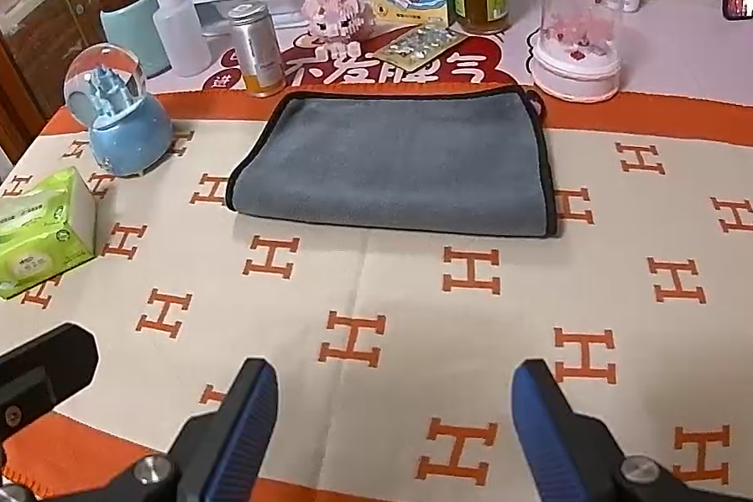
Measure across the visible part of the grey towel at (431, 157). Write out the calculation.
Actual size ≈ 29.7 cm
Edges: (252, 151), (549, 162)
Size in pixels = √((549 − 252)² + (162 − 151)²) = 297 px
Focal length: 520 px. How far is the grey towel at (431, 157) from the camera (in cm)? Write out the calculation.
Depth = focal length × actual size / size in pixels = 520 × 29.7 / 297 = 52.0 cm
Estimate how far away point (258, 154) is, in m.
0.510
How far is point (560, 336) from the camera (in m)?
0.366
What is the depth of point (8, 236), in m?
0.420
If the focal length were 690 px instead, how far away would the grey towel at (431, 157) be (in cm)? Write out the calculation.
Depth = focal length × actual size / size in pixels = 690 × 29.7 / 297 = 69.0 cm
